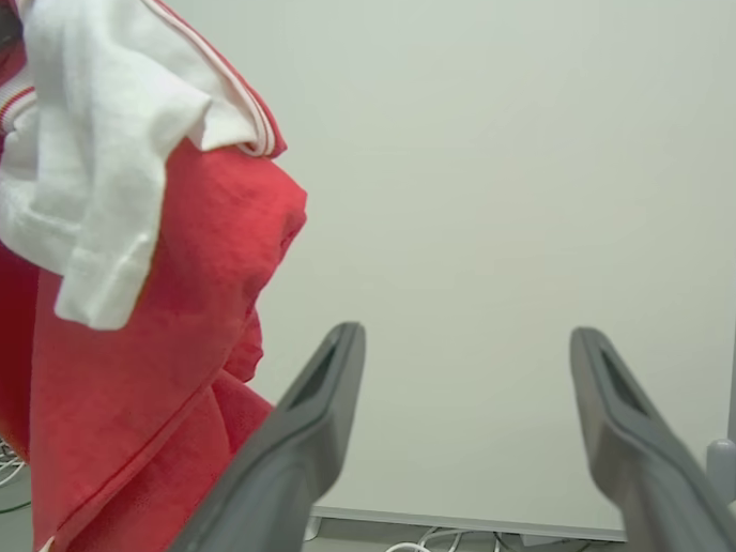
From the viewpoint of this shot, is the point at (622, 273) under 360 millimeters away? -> No.
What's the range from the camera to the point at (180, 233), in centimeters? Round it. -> The point at (180, 233) sits 16 centimeters from the camera.
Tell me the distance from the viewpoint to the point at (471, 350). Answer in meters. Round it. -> Measured from the camera, the point at (471, 350) is 0.75 meters away.
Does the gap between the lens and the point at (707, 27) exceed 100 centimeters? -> No.
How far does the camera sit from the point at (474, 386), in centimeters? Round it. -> The point at (474, 386) is at a depth of 76 centimeters.
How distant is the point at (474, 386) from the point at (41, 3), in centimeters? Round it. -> In the real scene, the point at (41, 3) and the point at (474, 386) are separated by 69 centimeters, point to point.
